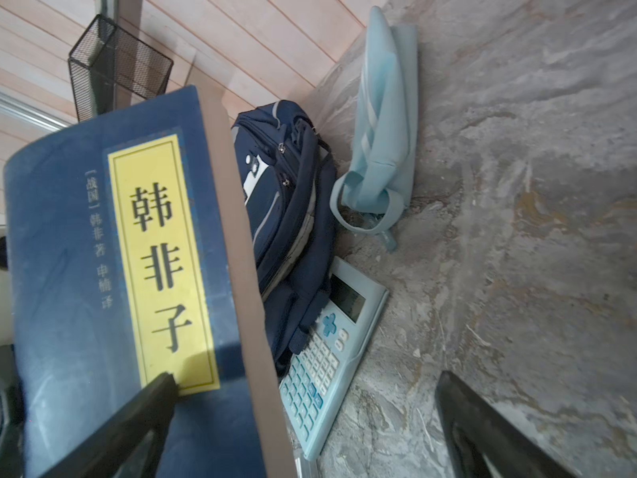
> If you covered the half of the photo that doesn't show the blue book, which half would stay visible, right or left?
left
> Sorting by position in the frame with the lowest in the image listed first, which of the blue book or the light-blue calculator comes first?
the light-blue calculator
> If you're looking at the blue book in the image and want to look at the light-blue calculator next, which way do you shift your gaze, right or left?
right
> Sweeping your gaze up the frame from its lower edge, which would you notice first, the light-blue calculator or the blue book?
the light-blue calculator
